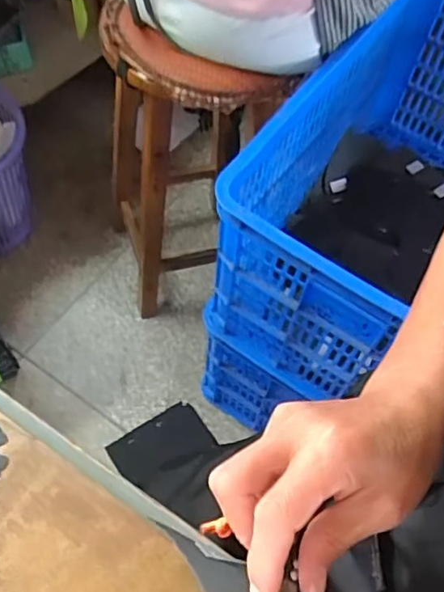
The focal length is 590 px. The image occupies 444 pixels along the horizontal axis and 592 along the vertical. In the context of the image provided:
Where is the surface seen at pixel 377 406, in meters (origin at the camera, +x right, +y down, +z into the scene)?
(0.070, 0.051, 0.263)

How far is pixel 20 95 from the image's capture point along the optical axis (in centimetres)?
143.7

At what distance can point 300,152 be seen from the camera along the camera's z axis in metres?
0.914

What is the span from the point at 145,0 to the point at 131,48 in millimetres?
62

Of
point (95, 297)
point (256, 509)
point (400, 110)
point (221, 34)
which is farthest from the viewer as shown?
point (95, 297)

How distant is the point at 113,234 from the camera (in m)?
1.425

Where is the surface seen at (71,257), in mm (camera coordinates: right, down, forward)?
(-363, -84, 1438)

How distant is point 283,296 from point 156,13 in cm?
41.0

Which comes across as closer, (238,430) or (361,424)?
(361,424)

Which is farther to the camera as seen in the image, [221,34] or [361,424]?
[221,34]

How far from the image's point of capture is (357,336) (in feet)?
2.485

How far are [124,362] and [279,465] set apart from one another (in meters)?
1.076

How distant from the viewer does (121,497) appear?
0.376 meters

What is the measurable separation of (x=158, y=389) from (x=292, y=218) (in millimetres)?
470

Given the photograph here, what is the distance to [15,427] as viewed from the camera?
0.398 metres

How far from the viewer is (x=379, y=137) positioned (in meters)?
1.175

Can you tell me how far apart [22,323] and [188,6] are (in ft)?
2.618

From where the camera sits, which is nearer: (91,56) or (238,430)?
(238,430)

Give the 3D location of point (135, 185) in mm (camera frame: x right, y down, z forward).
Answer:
(-193, -235, 1354)

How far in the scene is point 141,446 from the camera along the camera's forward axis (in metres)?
1.190

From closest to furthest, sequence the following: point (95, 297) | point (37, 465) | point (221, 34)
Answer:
point (37, 465) < point (221, 34) < point (95, 297)

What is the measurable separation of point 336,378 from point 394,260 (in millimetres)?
266

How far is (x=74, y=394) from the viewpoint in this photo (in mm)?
1255
